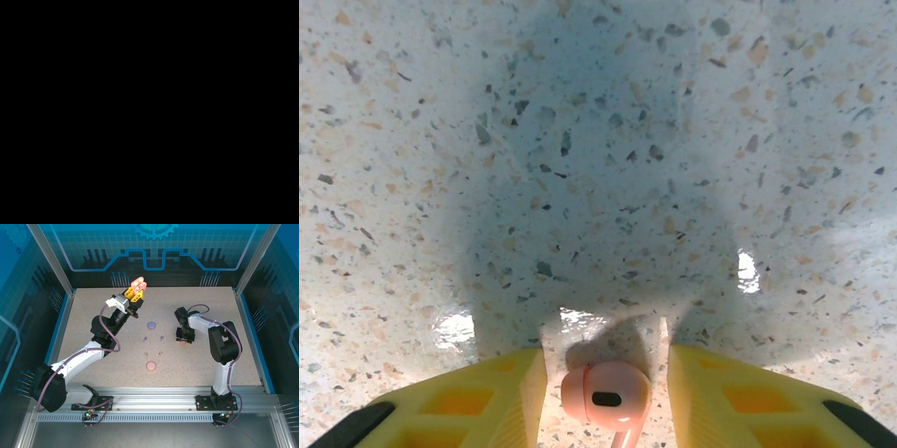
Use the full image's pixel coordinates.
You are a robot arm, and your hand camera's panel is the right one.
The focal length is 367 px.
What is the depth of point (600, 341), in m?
0.090
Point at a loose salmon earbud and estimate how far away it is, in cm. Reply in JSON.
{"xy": [603, 395], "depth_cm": 8.1}
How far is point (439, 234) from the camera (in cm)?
7.9
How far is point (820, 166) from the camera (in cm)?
7.3
